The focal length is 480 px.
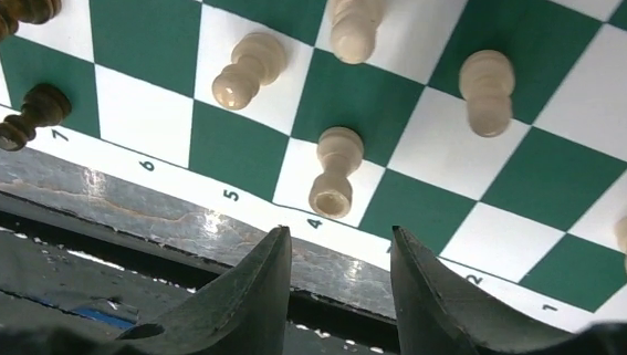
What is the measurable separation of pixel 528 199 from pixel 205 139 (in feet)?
0.40

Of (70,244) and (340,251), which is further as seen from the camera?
(70,244)

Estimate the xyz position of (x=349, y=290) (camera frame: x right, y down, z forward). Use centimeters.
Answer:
(1.8, 5.5, 23.2)

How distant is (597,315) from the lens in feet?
0.66

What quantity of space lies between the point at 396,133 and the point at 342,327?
0.14m

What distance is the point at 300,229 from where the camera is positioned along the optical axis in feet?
0.68

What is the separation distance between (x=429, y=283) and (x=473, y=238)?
102 millimetres

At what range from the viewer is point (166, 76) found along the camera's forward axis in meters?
0.17

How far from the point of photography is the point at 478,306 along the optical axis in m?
0.08

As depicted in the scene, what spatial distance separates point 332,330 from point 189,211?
0.10 metres

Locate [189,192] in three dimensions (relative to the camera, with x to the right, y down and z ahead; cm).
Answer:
(-5.3, 0.7, 21.0)

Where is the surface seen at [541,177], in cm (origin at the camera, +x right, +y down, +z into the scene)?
(8.0, 0.0, 16.1)

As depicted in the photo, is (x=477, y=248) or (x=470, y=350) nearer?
(x=470, y=350)

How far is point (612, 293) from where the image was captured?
19.1 centimetres

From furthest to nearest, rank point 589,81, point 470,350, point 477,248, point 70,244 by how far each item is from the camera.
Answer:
point 70,244 → point 477,248 → point 589,81 → point 470,350

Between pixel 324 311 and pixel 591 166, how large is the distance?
6.18 inches

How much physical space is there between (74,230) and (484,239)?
0.667 ft

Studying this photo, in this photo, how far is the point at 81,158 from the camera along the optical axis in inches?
8.29

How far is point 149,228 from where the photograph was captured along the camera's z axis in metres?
0.24

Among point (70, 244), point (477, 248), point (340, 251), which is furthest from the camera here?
point (70, 244)

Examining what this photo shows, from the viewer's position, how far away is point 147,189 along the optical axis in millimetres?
216

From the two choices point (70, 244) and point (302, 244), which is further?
point (70, 244)

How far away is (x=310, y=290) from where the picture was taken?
0.788 ft
